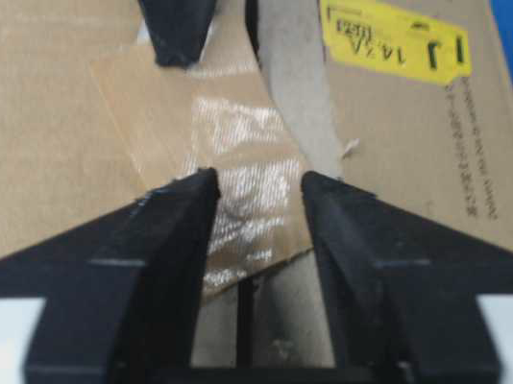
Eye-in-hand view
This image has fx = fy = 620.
The yellow sticker length, in millimetres? No need to be exact. Digits only.
60
From this vantage point, how far off is the yellow sticker, in millimetres? No need to be exact. Digits only.
232
